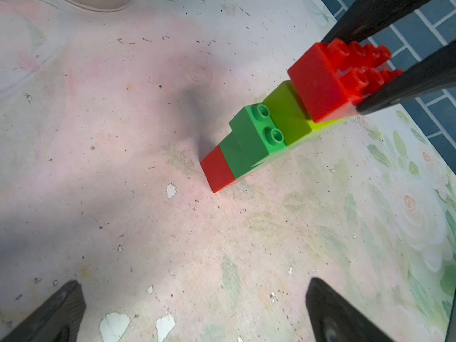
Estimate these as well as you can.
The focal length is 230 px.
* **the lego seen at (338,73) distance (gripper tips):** 4 inches
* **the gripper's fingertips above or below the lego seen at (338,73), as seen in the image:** below
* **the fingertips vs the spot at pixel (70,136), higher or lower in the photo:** lower
